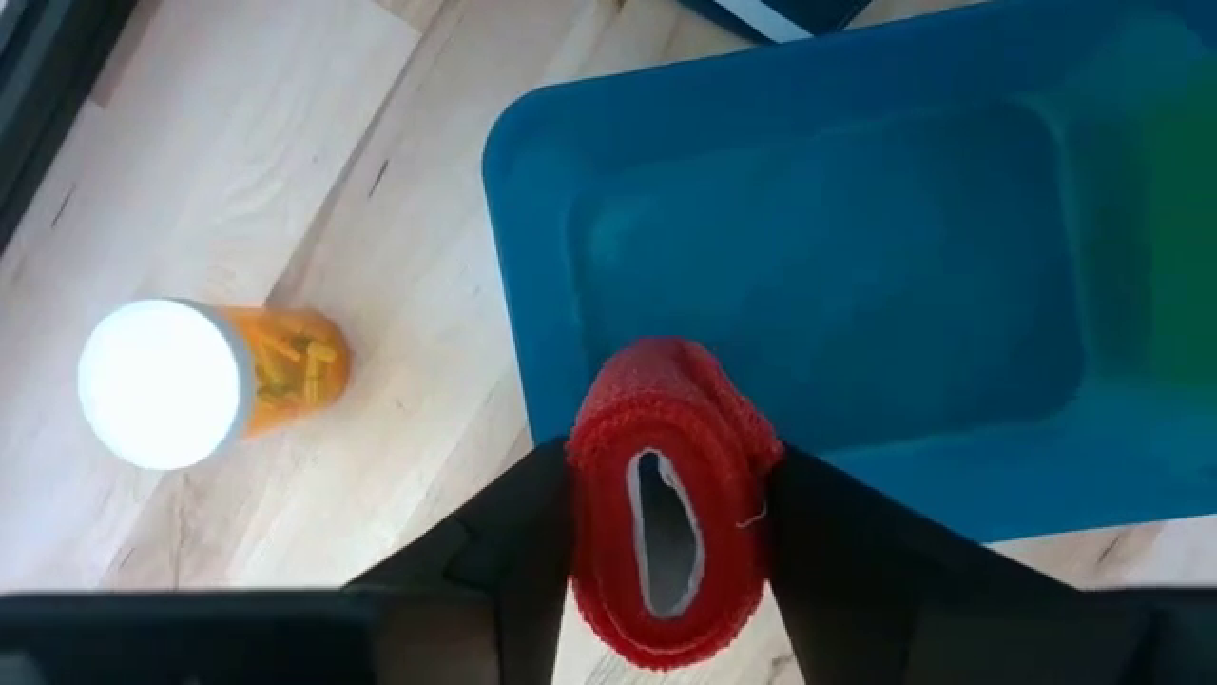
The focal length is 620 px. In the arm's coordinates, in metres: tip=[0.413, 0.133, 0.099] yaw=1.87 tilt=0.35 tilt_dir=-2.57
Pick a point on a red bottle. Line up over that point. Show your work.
Red bottle: pixel (662, 512)
Spot straight below the gripper: (669, 456)
Gap right in the picture ≈ 0.000 m
Gap up in the picture ≈ -0.004 m
Picture right, in the arm's axes = (cos(yaw), sin(yaw)) = (cos(1.87), sin(1.87)) = (-0.295, 0.956)
Picture up, in the arm's axes = (-sin(yaw), cos(yaw)) = (-0.956, -0.295)
Move = gap right · picture right + gap up · picture up = 0.000 · (-0.295, 0.956) + (-0.004) · (-0.956, -0.295) = (0.004, 0.001) m
Target = tip + move = (0.413, 0.133) + (0.004, 0.001) = (0.417, 0.134) m
Distance to move = √(0.004² + 0.001²) = 0.004 m
Lined up before the move (within 0.02 m)? 0.004 < 0.02, so yes
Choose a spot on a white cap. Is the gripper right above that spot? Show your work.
White cap: pixel (200, 381)
Spot straight below the gripper: (669, 456)
Gap right in the picture ≈ -0.121 m
Gap up in the picture ≈ 0.010 m
Picture right, in the arm's axes = (cos(yaw), sin(yaw)) = (cos(1.87), sin(1.87)) = (-0.295, 0.956)
Picture up, in the arm's axes = (-sin(yaw), cos(yaw)) = (-0.956, -0.295)
Move = gap right · picture right + gap up · picture up = -0.121 · (-0.295, 0.956) + 0.010 · (-0.956, -0.295) = (0.026, -0.119) m
Target = tip + move = (0.413, 0.133) + (0.026, -0.119) = (0.439, 0.014) m
Distance to move = √(0.026² + (-0.119)²) = 0.122 m
Lined up (within 0.02 m)? 0.122 ≥ 0.02, so no
